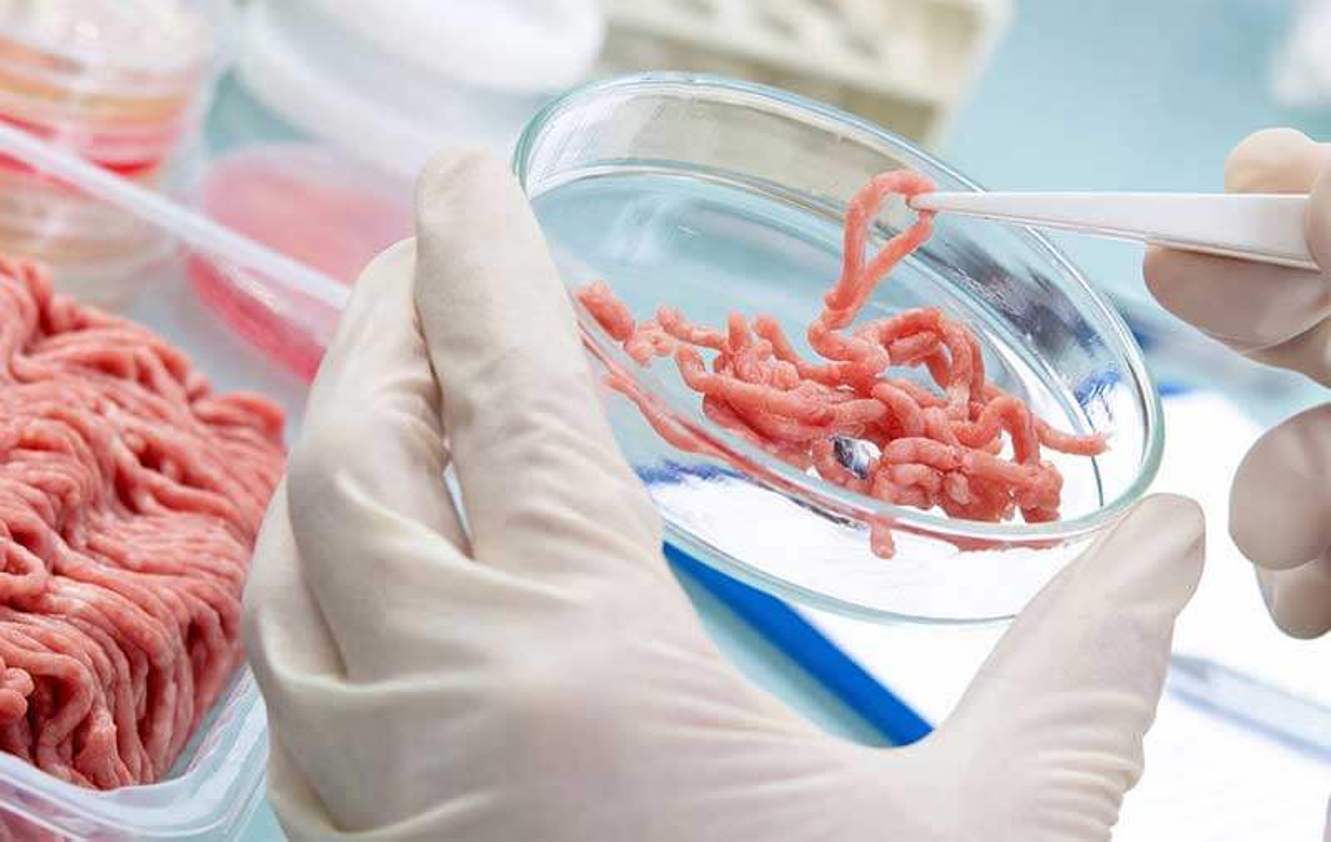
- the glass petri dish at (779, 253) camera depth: 39.6 cm
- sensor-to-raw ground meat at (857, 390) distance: 34.5 cm
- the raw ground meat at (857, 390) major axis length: 6.8 cm
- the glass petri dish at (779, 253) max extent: 9.6 cm
